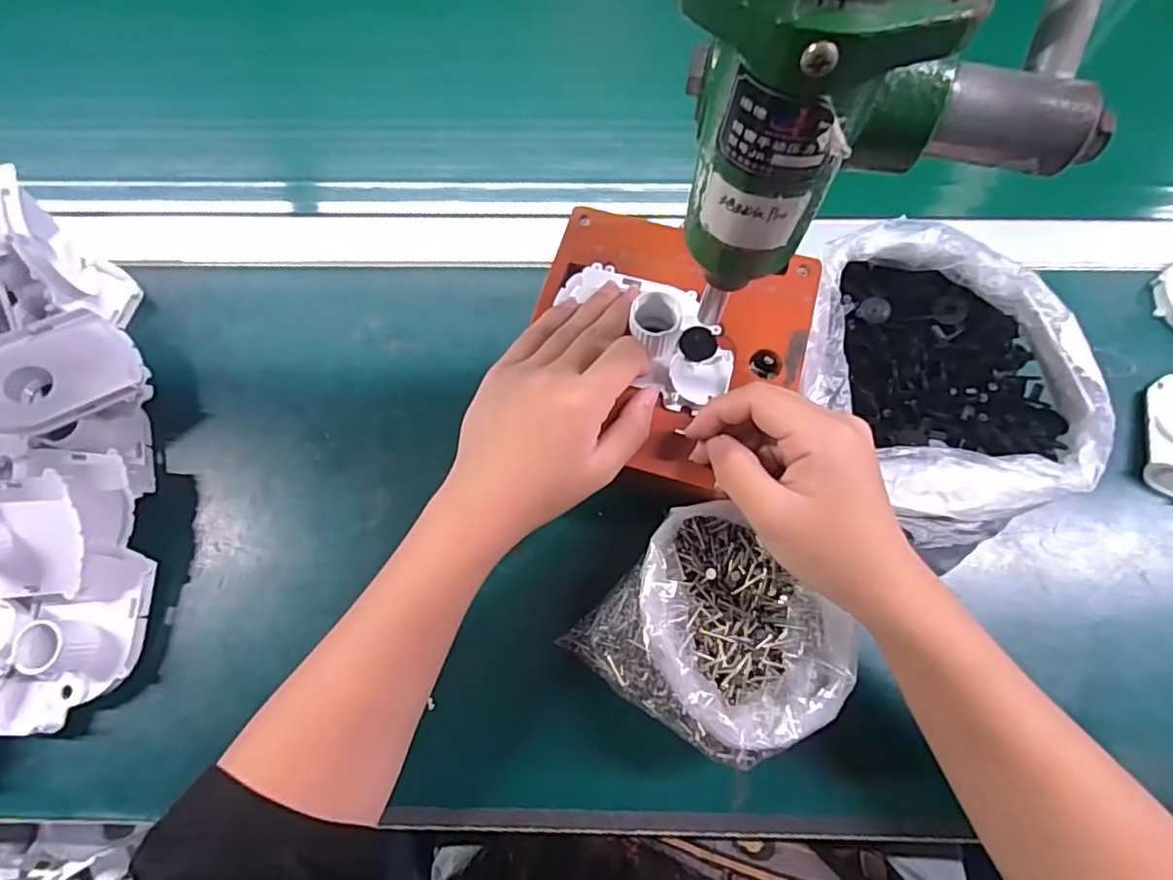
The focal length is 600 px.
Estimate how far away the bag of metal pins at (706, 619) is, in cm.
30.9
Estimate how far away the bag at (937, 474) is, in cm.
36.5
